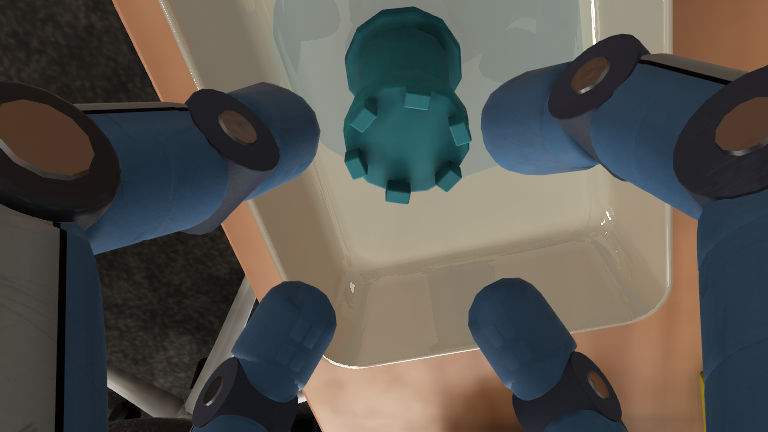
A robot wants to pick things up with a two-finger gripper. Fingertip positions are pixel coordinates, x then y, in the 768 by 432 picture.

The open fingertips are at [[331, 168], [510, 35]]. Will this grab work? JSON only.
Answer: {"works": true}

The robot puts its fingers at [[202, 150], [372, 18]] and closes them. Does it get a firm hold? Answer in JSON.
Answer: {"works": false, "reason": "finger_hits_object"}

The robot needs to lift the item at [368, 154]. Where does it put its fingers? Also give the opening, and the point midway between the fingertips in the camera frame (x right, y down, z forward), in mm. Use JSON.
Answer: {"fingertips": [[308, 101], [500, 90]], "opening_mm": 53, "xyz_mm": [6, -33, 187]}

